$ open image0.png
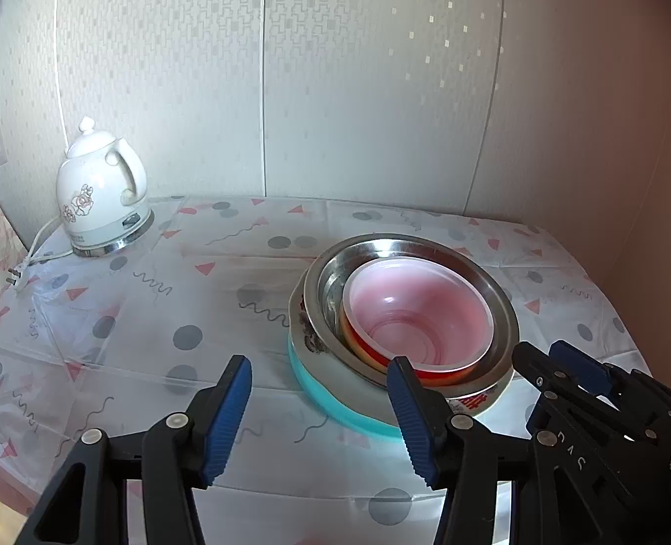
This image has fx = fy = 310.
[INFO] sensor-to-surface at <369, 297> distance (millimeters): 247
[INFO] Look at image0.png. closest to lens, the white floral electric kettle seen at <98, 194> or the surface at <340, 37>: white floral electric kettle seen at <98, 194>
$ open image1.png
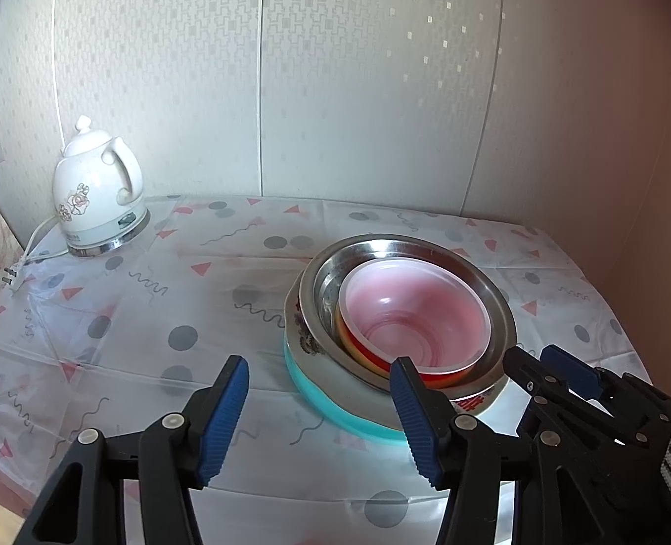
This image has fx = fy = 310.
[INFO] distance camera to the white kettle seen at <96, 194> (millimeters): 302
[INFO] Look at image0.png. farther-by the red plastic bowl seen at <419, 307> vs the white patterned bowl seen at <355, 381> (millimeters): 84
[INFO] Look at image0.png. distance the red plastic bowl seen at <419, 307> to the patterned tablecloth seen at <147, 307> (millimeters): 279
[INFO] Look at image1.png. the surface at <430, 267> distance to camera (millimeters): 252
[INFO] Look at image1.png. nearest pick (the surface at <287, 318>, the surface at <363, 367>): surface at <363, 367>
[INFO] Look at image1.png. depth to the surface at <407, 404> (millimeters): 93
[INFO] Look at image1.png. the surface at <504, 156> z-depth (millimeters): 505
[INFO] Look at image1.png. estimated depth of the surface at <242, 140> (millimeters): 446
